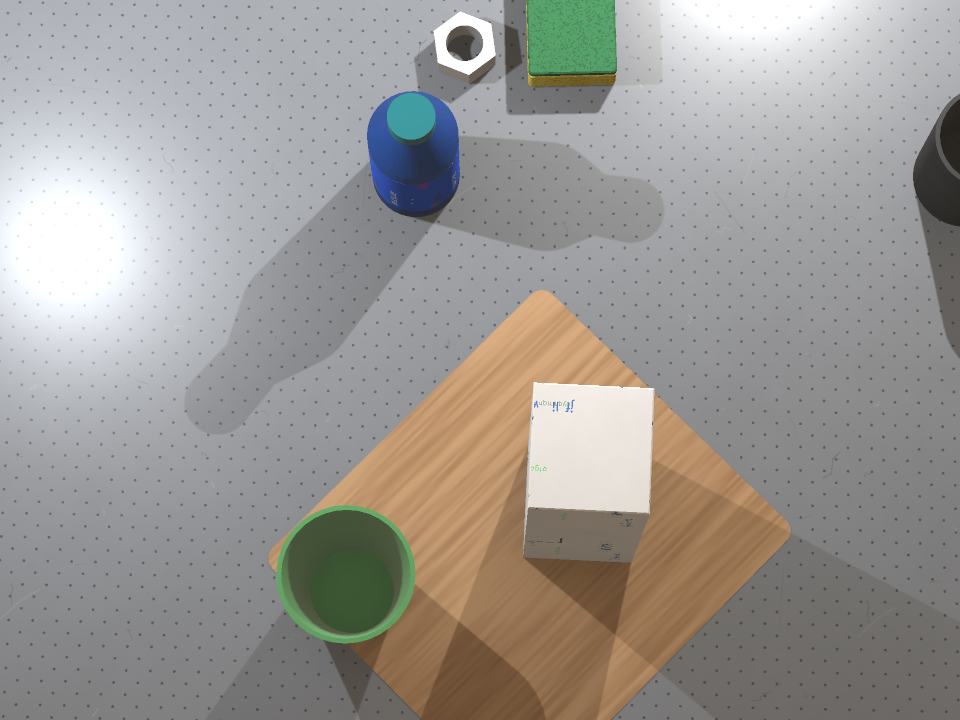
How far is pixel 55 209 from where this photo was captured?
185.8 cm

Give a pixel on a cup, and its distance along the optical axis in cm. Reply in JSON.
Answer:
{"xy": [345, 574], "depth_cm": 180.3}

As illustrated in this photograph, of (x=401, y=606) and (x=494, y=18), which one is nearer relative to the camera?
(x=401, y=606)

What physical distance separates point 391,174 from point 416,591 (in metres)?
0.268

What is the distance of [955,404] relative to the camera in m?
1.830

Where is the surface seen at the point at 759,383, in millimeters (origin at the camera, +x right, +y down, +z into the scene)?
(182, 15, 1833)

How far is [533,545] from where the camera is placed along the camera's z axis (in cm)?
175.3

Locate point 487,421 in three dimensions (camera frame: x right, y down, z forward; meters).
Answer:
(0.005, 0.040, 1.828)

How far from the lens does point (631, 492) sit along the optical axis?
161.0 cm

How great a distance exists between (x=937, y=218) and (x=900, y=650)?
0.287 meters

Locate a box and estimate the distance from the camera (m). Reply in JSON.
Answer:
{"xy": [588, 472], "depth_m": 1.612}

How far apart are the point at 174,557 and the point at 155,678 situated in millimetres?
78

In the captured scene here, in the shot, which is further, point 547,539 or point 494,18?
point 494,18

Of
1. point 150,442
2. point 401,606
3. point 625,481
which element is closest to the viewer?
point 625,481

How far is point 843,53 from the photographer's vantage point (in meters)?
1.880

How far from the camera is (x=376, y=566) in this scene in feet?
5.920

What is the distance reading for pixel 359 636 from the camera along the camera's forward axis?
1.715 m

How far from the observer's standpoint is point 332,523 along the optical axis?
5.733 feet

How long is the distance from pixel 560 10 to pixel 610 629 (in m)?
0.408
